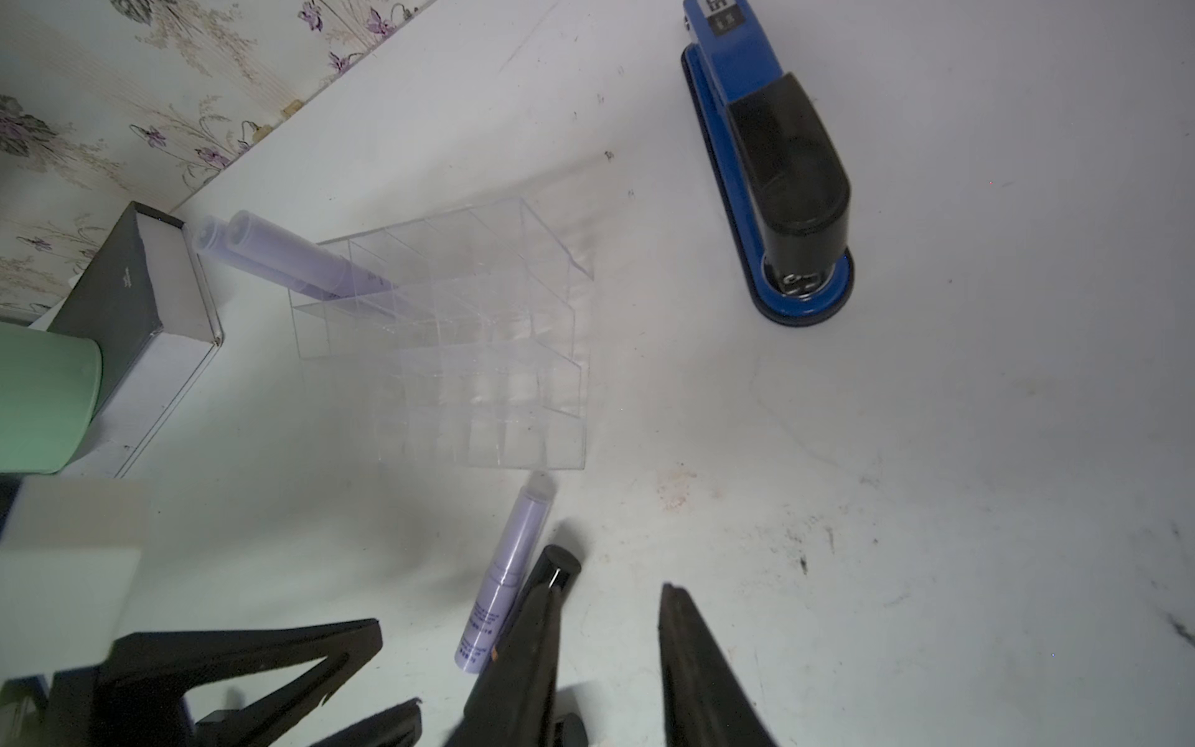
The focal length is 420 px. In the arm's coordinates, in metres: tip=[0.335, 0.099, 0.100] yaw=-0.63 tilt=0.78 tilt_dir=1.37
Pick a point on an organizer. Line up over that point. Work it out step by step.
Organizer: pixel (454, 353)
Going straight down, the gripper lands at: (688, 546)
Gap right in the picture: about -0.138 m
Gap up in the picture: about 0.094 m
Picture right, in the arm's axes = (cos(yaw), sin(yaw)) = (cos(-0.63), sin(-0.63)) = (0.808, -0.589)
Picture up, in the arm's axes = (-sin(yaw), cos(yaw)) = (0.589, 0.808)
Move = gap right * picture right + gap up * picture up = -0.138 * (0.808, -0.589) + 0.094 * (0.589, 0.808) = (-0.056, 0.157) m
Target = tip + move = (0.335, 0.099) + (-0.056, 0.157) = (0.279, 0.256) m
Distance to move = sqrt((-0.056)^2 + 0.157^2) = 0.167 m
Lined up to begin with (within 0.02 m)? 0.167 >= 0.02, so no
